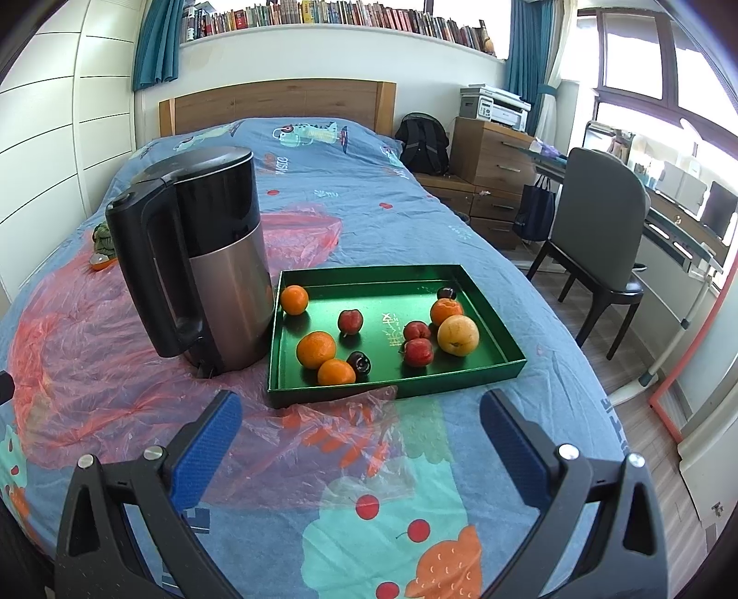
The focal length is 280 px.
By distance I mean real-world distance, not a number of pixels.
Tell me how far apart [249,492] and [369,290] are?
13.05 inches

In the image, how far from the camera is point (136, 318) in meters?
0.346

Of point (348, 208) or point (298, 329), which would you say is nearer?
point (298, 329)

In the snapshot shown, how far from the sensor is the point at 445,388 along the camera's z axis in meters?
0.297

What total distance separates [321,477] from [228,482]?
0.087m

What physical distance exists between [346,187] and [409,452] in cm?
87.5

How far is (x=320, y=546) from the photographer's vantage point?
0.554 ft

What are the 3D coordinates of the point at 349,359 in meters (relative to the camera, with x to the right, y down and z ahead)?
(-0.012, 0.054, 0.308)

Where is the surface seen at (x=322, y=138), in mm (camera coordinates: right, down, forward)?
(-185, -819, 1178)

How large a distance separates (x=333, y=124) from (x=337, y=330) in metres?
1.330

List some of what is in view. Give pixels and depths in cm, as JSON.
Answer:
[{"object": "yellow-orange fruit", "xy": [458, 334], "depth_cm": 32.0}, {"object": "green tray", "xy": [480, 369], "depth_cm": 29.2}]

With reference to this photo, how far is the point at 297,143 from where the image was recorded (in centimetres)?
113.9

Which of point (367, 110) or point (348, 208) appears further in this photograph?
point (367, 110)

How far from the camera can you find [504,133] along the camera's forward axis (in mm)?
1307

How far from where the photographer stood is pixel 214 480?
0.652 ft

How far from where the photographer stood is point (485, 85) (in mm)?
1207

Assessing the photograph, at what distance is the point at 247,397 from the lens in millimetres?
271

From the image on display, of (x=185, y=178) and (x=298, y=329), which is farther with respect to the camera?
(x=298, y=329)
